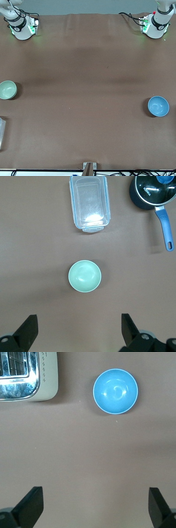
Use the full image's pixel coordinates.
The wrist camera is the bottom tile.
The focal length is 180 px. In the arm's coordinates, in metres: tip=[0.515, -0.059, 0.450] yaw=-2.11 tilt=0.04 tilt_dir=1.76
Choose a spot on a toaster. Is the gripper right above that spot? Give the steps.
Toaster: pixel (13, 357)
Spot straight below the gripper: (107, 433)
Error right in the picture ≈ -0.221 m
Error up in the picture ≈ 0.209 m
Picture right, in the arm's axes = (cos(yaw), sin(yaw)) = (cos(-2.11), sin(-2.11)) = (-0.513, -0.858)
Picture up, in the arm's axes = (-sin(yaw), cos(yaw)) = (0.858, -0.513)
Move = error right * picture right + error up * picture up = -0.221 * (-0.513, -0.858) + 0.209 * (0.858, -0.513) = (0.293, 0.082) m
Target = tip + move = (0.515, -0.059) + (0.293, 0.082) = (0.808, 0.023) m
Length of the move = sqrt(0.293^2 + 0.082^2) = 0.304 m
Lined up (within 0.02 m)? 0.304 >= 0.02, so no
